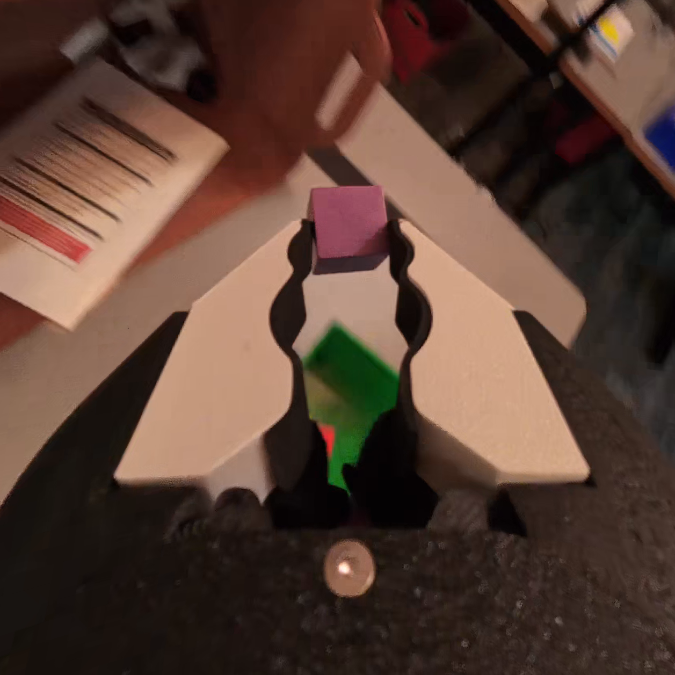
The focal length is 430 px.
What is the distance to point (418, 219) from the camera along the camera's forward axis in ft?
1.986

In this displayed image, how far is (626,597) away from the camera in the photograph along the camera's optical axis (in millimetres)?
53

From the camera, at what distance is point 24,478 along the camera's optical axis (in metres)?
0.069

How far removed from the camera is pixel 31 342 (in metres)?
0.429

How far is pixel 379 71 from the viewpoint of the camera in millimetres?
381

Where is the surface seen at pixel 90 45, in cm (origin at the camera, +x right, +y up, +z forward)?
(-29.4, 35.1, 47.9)

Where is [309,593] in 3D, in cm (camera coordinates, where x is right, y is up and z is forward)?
(-0.3, -2.7, 5.3)

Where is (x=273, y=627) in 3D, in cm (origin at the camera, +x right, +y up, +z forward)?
(-0.6, -2.9, 5.1)

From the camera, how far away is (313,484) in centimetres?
46.7

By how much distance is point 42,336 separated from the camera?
433mm

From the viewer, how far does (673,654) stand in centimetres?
4.7

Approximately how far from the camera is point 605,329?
212.3 cm
